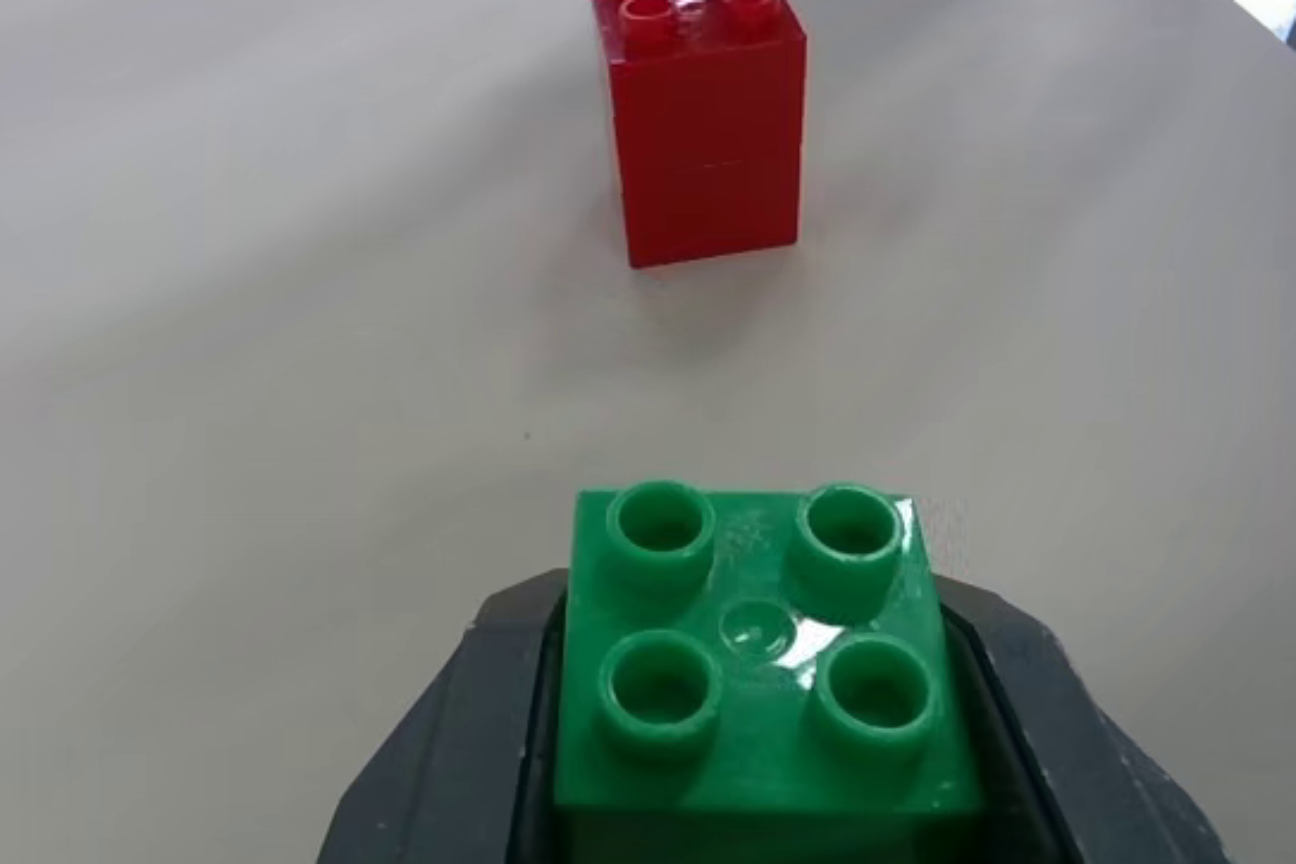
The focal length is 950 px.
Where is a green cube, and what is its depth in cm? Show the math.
Pixel: (767, 774)
Endpoints: (562, 725), (960, 725)
Span in pixels = 960 - 562 = 398 px
Actual span ~ 3.0 cm
Distance from the camera = focal length * actual span / span in pixels = 950 * 3.0 / 398 = 7.2 cm
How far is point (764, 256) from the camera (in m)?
0.169
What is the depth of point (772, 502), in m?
0.083
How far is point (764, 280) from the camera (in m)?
0.165
